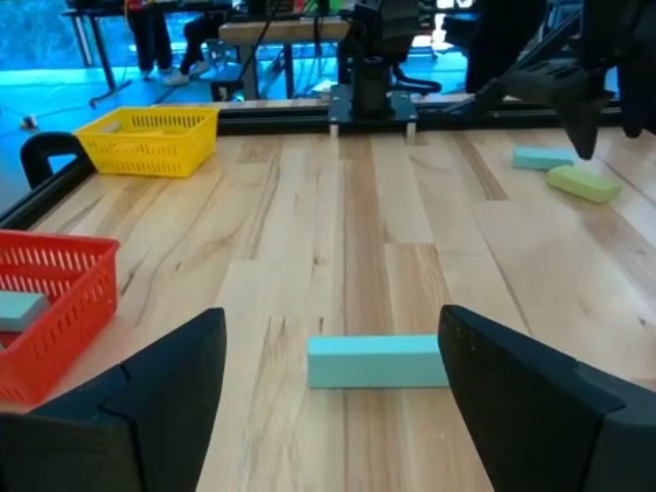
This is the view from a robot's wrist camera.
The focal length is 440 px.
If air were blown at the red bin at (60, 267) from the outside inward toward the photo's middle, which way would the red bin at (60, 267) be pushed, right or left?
right

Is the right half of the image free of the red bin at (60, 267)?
yes

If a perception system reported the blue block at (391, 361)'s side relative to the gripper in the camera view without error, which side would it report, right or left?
right

